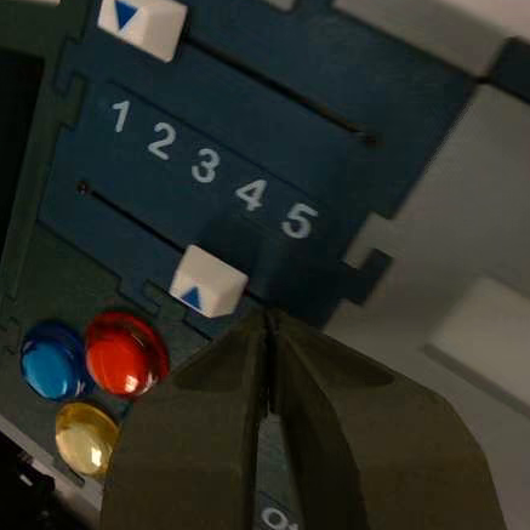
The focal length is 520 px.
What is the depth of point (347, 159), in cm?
12.8
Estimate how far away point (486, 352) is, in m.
0.130
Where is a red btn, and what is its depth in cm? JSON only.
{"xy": [125, 355], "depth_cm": 16.9}
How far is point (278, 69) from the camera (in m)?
0.128
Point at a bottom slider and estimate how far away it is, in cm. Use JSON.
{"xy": [209, 283], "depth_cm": 14.0}
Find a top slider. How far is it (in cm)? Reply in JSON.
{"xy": [143, 22], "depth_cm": 12.3}
